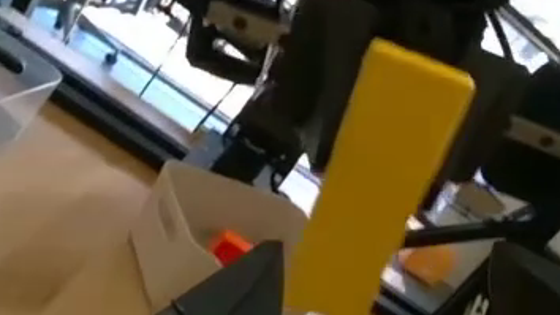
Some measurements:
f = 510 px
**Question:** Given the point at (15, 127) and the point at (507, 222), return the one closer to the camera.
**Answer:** point at (15, 127)

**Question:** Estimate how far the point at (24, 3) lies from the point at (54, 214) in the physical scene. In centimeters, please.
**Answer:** 209

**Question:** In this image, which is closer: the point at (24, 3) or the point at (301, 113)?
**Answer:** point at (301, 113)

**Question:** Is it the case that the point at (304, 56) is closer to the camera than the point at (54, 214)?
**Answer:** Yes

